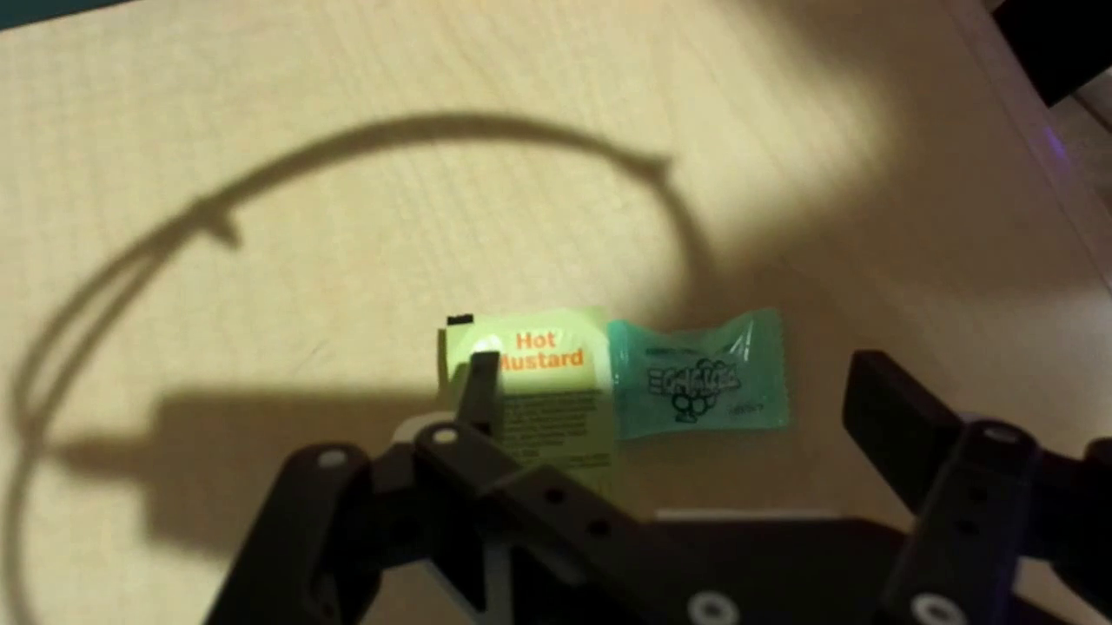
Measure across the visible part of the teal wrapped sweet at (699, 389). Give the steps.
Actual size ≈ 3.0 cm
Endpoints: (695, 331), (703, 430)
Size in the image = sqrt((703 - 695)^2 + (430 - 331)^2) = 99 px
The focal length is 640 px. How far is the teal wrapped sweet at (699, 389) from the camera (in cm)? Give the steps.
Depth = focal length * actual size / size in the image = 640 * 3.0 / 99 = 19.4 cm
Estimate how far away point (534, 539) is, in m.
0.09
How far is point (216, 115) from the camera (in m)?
0.22
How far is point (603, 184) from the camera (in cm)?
21.7
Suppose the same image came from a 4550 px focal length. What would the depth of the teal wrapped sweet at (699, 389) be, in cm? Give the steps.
Depth = focal length * actual size / size in the image = 4550 * 3.0 / 99 = 137.9 cm
